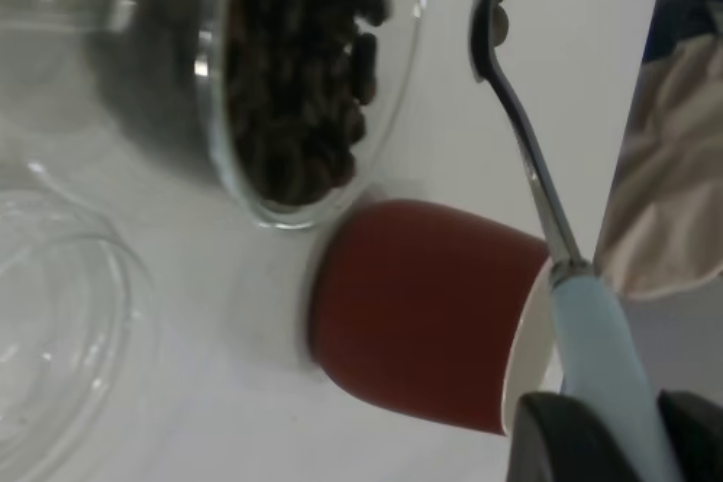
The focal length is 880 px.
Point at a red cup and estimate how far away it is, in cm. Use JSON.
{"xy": [431, 322], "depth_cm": 34.7}
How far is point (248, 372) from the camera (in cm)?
35.3
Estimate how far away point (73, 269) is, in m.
0.251
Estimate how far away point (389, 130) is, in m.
0.407
